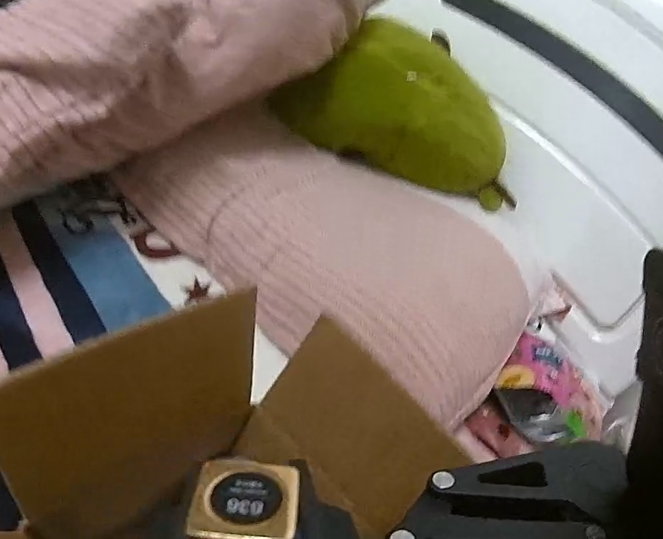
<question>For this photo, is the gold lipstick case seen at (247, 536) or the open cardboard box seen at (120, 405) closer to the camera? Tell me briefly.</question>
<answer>The gold lipstick case is closer to the camera.</answer>
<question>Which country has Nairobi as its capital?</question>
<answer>Kenya</answer>
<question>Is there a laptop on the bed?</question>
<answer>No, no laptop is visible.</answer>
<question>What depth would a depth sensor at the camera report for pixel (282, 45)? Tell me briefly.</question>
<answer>It's 42.9 cm away.</answer>
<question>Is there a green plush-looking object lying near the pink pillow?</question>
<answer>Yes, a green plush-looking object is lying next to the pink pillow.</answer>
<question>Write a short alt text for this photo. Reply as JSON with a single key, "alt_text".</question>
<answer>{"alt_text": "A bed with pink ribbed pillows and a green plush item, with an open cardboard box in the foreground."}</answer>
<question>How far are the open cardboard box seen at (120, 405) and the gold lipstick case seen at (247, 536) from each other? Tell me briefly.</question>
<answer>They're about 9.4 cm apart.</answer>
